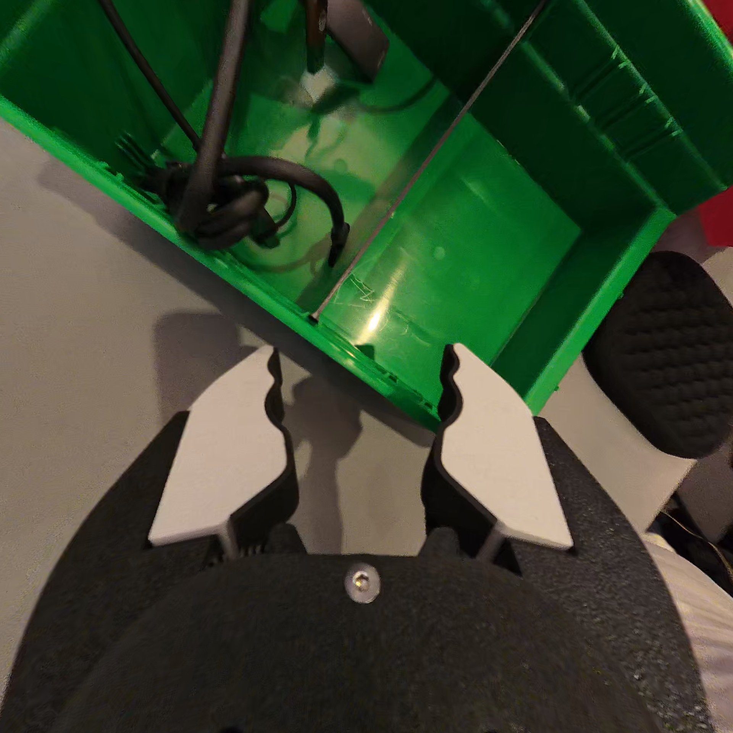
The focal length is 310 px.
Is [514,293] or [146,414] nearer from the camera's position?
[146,414]

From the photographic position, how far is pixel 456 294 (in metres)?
0.23

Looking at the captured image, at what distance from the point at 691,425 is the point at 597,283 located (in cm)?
17.8

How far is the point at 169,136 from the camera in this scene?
0.18 m

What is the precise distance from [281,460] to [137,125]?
0.20 meters

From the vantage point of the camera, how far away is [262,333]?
20.6cm

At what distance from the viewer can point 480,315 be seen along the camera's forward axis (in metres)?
0.24

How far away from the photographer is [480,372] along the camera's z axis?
0.11m

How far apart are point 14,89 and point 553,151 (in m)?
0.28

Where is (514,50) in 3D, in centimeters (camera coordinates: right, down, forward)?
(8.3, -17.7, 17.2)

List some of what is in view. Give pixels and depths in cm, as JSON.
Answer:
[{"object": "green bin", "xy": [594, 301], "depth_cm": 19.7}, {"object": "grey slab", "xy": [359, 37], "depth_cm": 17.7}]

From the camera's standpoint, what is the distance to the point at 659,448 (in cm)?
28.3

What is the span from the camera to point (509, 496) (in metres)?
0.07

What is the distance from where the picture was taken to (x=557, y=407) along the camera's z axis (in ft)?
0.85

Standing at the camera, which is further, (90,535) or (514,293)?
(514,293)

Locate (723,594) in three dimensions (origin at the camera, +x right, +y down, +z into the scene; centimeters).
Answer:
(42.8, 27.3, 36.8)

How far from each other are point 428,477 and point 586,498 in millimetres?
34

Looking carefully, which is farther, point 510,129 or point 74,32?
point 510,129
